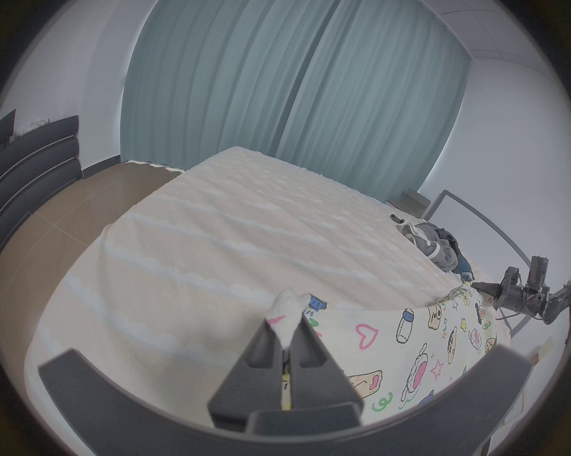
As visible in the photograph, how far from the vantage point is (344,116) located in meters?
1.022

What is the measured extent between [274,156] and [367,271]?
1.147 m

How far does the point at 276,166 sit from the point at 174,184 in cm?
50.6

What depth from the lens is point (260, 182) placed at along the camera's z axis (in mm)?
473

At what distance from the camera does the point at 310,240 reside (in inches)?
11.86

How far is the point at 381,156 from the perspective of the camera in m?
1.223

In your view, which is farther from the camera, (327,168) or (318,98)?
(327,168)

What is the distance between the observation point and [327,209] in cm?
47.1

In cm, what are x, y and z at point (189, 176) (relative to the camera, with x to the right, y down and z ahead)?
(-25.5, -13.6, 36.0)

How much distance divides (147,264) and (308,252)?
0.793ft

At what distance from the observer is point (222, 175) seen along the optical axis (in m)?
0.427

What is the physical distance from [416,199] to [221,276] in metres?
2.059

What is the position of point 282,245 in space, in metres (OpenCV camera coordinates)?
(-0.004, 0.030, 0.261)

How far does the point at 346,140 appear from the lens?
1135 mm

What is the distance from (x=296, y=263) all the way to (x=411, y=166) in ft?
6.279

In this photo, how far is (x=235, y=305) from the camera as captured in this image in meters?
0.151

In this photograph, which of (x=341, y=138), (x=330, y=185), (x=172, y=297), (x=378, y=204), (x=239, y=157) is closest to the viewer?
(x=172, y=297)

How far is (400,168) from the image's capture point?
1.285m

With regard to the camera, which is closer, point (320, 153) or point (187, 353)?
point (187, 353)

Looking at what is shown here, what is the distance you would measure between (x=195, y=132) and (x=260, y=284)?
4.668 feet

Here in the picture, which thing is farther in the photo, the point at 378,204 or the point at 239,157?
the point at 378,204

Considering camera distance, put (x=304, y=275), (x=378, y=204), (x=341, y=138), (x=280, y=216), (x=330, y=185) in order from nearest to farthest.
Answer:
(x=304, y=275) < (x=280, y=216) < (x=330, y=185) < (x=378, y=204) < (x=341, y=138)

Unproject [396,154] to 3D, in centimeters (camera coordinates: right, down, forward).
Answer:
(109.1, -71.1, 120.4)
